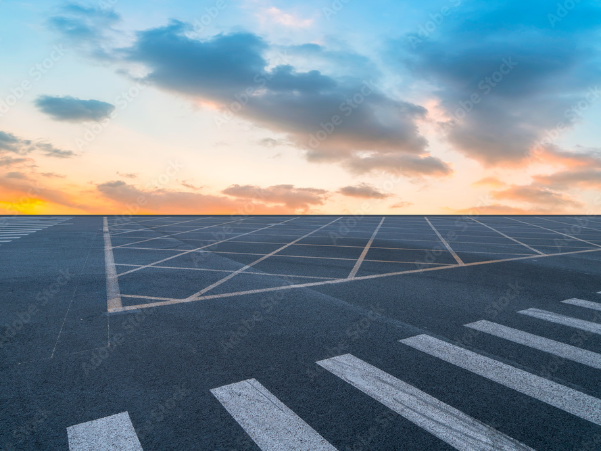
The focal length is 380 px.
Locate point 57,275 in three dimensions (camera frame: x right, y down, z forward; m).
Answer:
(-5.70, 1.18, 8.79)

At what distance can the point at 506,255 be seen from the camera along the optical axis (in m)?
13.1

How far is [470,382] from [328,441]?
1.89 metres

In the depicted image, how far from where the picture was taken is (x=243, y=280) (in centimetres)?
858

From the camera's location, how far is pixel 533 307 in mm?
6948

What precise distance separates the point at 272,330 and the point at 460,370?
246 centimetres

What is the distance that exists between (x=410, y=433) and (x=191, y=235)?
52.5 ft

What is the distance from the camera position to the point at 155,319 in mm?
5848

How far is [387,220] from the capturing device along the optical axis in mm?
30916

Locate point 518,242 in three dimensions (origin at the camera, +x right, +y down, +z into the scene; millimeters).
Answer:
(9652, 756, 17083)

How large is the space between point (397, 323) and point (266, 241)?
10.5 meters

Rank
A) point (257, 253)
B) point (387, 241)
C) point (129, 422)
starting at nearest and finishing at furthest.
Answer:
point (129, 422), point (257, 253), point (387, 241)

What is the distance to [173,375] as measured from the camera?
13.2ft

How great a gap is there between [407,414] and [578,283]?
7.96m

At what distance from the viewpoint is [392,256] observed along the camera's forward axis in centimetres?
1234

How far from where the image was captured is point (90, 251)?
12.5 meters

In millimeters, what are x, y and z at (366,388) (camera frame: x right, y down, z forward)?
(650, 1623, 3806)

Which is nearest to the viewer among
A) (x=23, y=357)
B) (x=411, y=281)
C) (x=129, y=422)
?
(x=129, y=422)

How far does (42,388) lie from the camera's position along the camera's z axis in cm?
375

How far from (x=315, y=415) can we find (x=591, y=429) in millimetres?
2362

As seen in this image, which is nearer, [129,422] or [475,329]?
[129,422]

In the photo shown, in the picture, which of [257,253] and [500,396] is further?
[257,253]

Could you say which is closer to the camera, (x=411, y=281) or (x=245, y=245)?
(x=411, y=281)
